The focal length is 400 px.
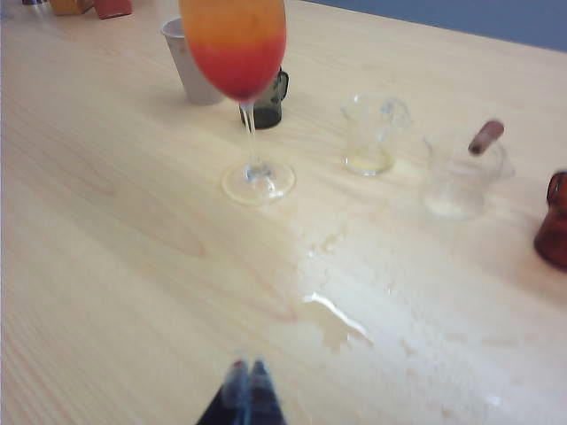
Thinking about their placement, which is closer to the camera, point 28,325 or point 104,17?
point 28,325

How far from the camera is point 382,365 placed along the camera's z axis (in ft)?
0.86

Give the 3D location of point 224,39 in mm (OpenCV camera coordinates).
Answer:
(-44, -117, 276)

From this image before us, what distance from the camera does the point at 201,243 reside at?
1.151ft

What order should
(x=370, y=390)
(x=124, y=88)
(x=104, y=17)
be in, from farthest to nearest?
(x=104, y=17), (x=124, y=88), (x=370, y=390)

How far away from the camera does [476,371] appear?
0.26 m

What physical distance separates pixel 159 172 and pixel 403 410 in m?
0.32

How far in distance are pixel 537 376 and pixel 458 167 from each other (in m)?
0.21

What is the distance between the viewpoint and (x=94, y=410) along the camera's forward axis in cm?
25.3

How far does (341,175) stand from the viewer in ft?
1.34

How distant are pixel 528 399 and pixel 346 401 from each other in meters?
0.11

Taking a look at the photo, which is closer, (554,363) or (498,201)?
(554,363)

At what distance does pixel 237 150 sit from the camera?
0.45 metres

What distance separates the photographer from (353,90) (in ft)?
1.76

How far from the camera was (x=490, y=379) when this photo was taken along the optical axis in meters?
0.25

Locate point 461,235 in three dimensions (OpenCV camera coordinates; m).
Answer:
(0.145, 0.021, 0.339)

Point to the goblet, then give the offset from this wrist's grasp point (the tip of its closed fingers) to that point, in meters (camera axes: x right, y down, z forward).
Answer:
(240, 53), offset (-0.025, -0.147, 0.187)

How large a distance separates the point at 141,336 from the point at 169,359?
3.0cm
